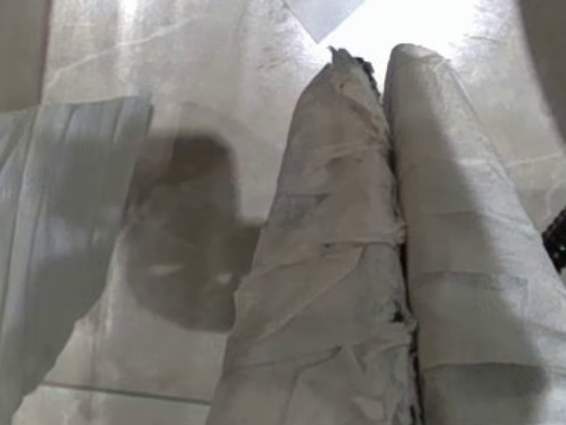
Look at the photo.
excess range of the surface at (x=294, y=70) relative to the surface at (x=42, y=209):
304 millimetres
d(the surface at (x=80, y=32), the surface at (x=140, y=28)):
40 millimetres
the surface at (x=108, y=45) camera distance:
592 millimetres
